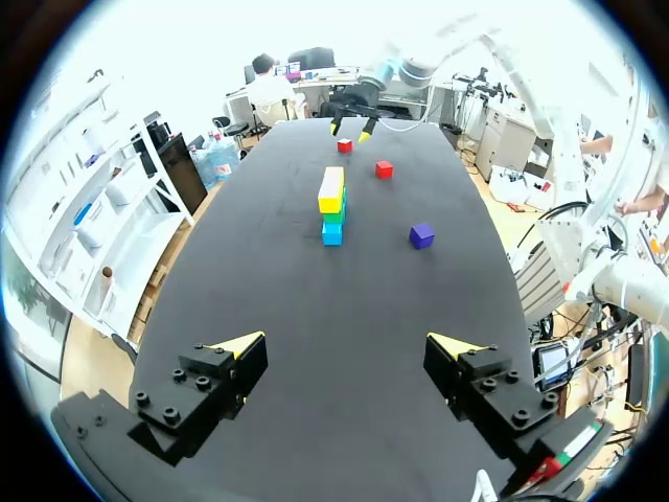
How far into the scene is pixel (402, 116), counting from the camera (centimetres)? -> I'd estimate 225.8 cm.
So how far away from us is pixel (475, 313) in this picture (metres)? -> The camera is 0.290 m from pixel (475, 313).
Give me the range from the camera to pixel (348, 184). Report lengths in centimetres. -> It's roughly 48.6 cm from the lens.
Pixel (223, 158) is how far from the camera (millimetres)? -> Somewhere near 1781 mm.
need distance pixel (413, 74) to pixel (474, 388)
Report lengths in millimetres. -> They're about 649 mm apart.
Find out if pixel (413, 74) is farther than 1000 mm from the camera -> no
